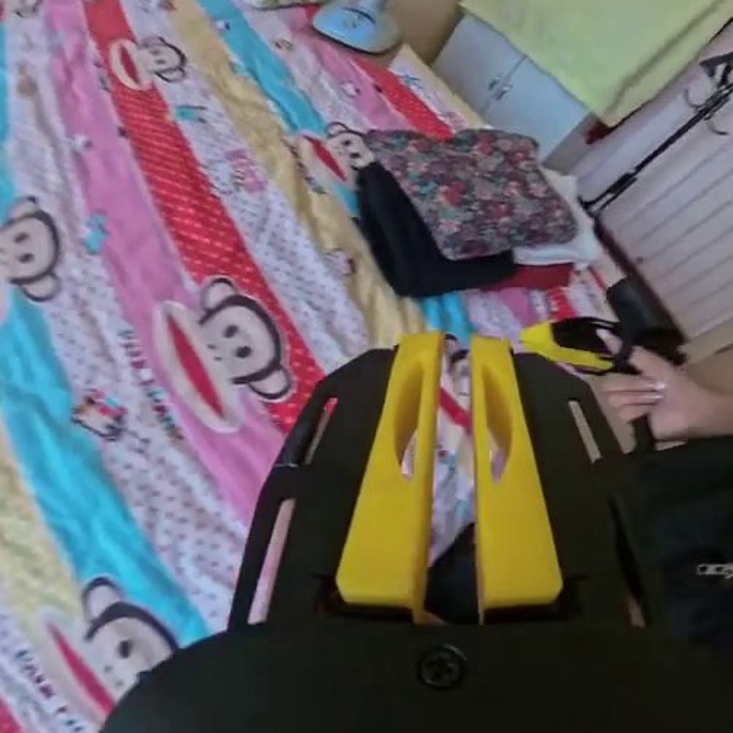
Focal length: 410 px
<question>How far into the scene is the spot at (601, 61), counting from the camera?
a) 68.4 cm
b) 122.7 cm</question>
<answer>b) 122.7 cm</answer>
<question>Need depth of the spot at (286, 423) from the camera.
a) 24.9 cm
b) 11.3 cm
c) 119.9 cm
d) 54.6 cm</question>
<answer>d) 54.6 cm</answer>
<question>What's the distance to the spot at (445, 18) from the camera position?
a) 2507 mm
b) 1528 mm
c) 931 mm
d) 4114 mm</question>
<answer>b) 1528 mm</answer>
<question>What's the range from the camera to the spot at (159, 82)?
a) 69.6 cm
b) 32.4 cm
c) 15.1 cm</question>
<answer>a) 69.6 cm</answer>
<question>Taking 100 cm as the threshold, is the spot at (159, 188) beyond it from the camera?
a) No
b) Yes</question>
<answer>a) No</answer>
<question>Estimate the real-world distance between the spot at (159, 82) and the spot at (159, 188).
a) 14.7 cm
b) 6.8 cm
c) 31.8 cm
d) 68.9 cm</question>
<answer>c) 31.8 cm</answer>
